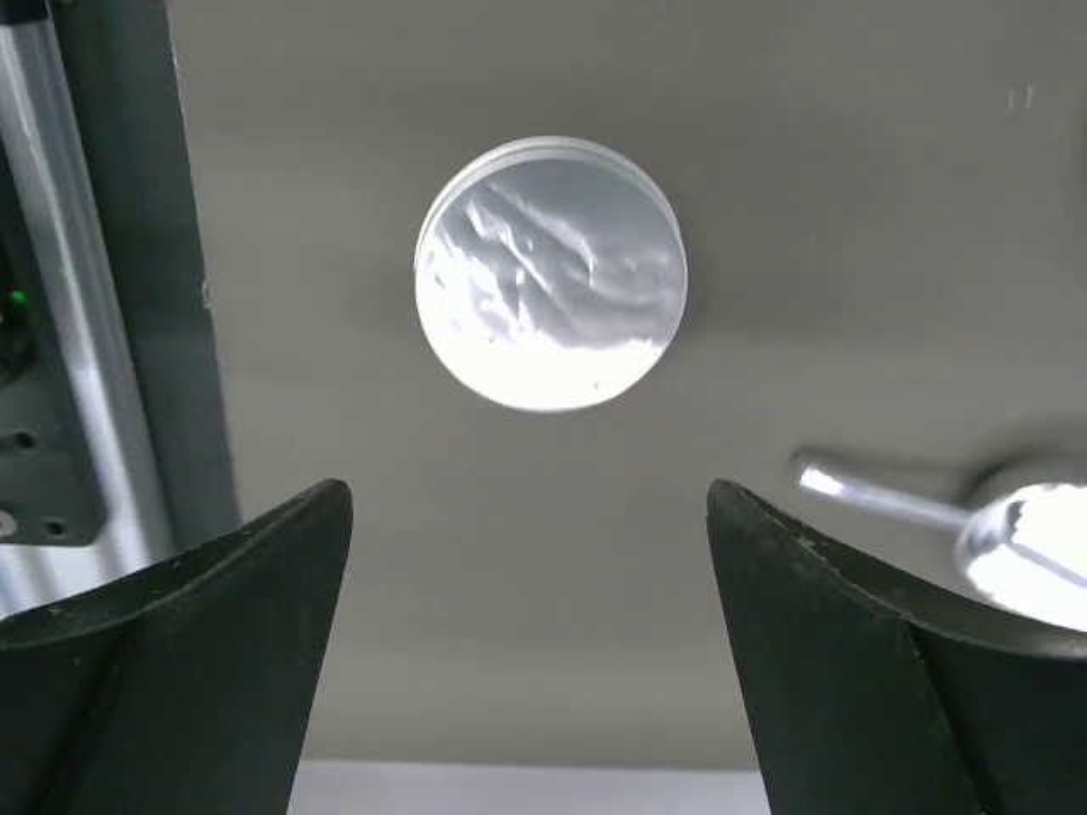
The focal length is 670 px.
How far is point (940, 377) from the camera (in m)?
0.237
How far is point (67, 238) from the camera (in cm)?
20.3
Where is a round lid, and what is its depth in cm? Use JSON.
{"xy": [551, 274], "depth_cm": 20.6}
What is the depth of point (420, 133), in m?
0.189
